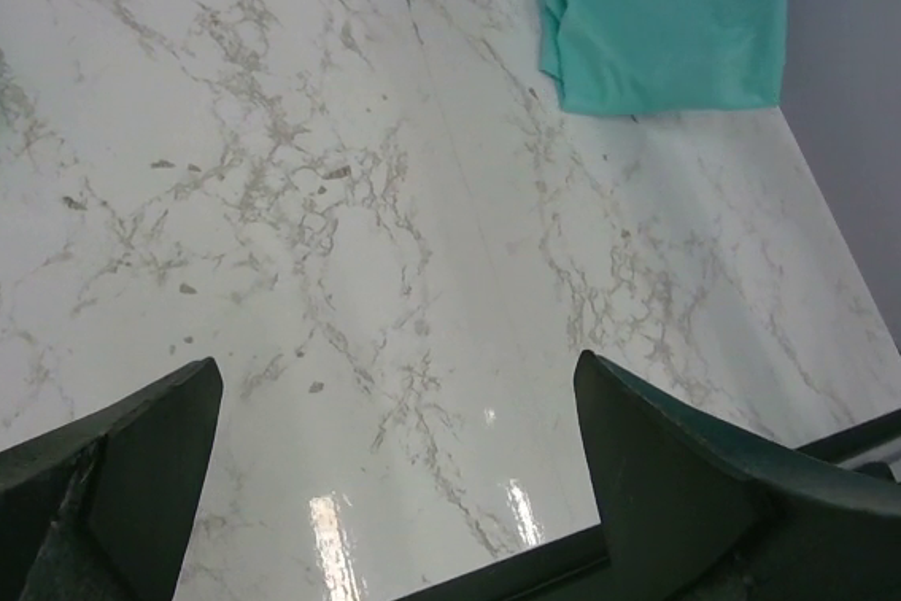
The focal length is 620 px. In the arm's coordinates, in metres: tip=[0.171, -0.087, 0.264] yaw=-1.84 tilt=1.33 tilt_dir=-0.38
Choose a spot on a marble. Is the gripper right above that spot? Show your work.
Marble: at (270, 142)
Spot straight below the gripper: (225, 493)
Offset right in the image ~ 0.006 m
Offset up in the image ~ 0.251 m
Image right, in the arm's axes = (cos(yaw), sin(yaw)) = (cos(-1.84), sin(-1.84)) = (-0.266, -0.964)
Image up, in the arm's axes = (-sin(yaw), cos(yaw)) = (0.964, -0.266)
Move = offset right * image right + offset up * image up = 0.006 * (-0.266, -0.964) + 0.251 * (0.964, -0.266) = (0.240, -0.073) m
Goal = tip + move = (0.171, -0.087) + (0.240, -0.073) = (0.411, -0.160) m
Length of the move = sqrt(0.240**2 + (-0.073)**2) = 0.251 m
Lined up (within 0.02 m)? 0.251 >= 0.02, so no
